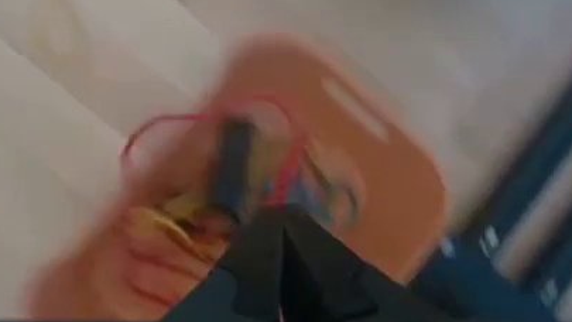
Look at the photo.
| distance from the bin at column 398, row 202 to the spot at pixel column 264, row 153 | 4 inches. |
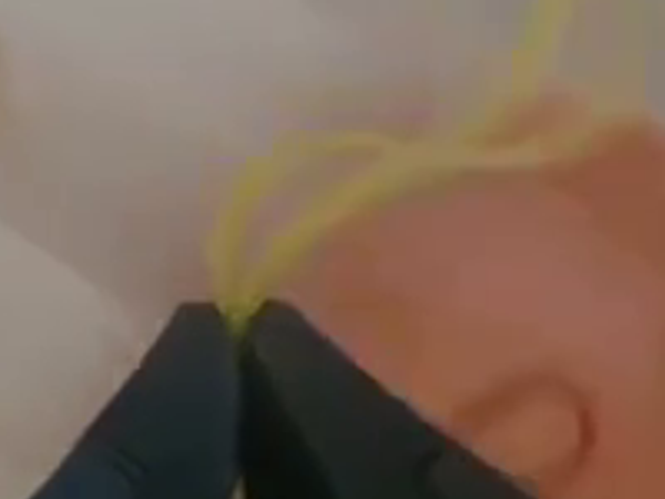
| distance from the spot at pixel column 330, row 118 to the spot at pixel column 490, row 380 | 3 inches. |
